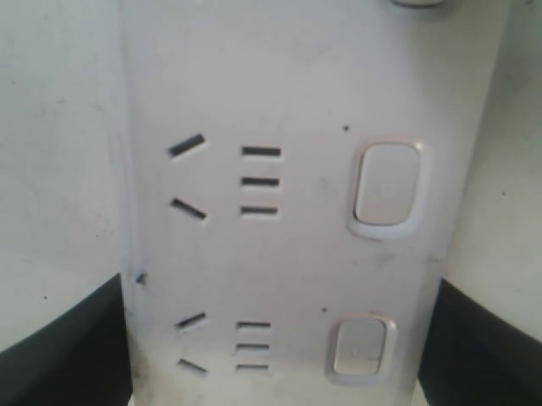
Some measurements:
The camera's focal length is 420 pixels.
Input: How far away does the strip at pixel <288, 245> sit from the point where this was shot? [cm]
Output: ~7.3 cm
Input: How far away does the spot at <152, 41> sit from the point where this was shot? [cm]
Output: ~6.1 cm
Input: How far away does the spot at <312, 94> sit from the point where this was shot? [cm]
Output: ~6.3 cm
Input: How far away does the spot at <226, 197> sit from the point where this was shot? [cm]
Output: ~7.0 cm
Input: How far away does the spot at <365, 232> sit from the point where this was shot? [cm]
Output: ~7.3 cm
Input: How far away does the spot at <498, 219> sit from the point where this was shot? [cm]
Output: ~11.4 cm
